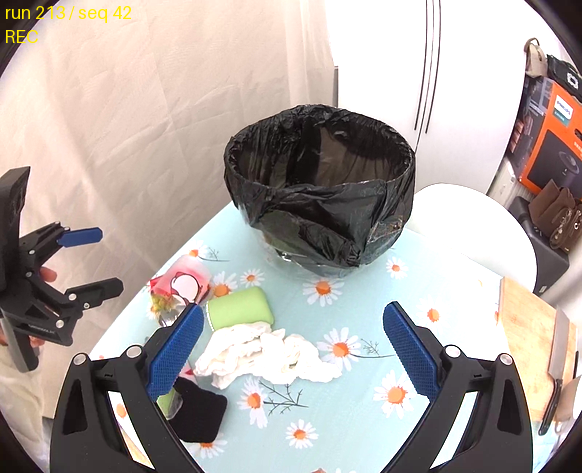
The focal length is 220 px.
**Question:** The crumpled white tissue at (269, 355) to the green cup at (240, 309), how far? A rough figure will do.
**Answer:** 8 cm.

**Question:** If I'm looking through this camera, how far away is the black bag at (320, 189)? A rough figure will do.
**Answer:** 18 cm.

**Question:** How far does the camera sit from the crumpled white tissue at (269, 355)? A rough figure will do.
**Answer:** 23 cm.

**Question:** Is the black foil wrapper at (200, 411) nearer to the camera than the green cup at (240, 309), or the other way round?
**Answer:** The black foil wrapper.

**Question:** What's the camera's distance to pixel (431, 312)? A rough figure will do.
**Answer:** 28 cm.

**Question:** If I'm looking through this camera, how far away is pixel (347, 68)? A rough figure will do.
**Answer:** 91 cm.

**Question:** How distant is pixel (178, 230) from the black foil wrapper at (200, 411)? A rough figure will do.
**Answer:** 55 cm.

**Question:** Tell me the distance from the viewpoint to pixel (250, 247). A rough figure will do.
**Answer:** 39 cm.

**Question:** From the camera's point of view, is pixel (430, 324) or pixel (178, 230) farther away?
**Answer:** Pixel (178, 230).

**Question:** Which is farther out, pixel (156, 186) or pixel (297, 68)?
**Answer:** Pixel (297, 68).

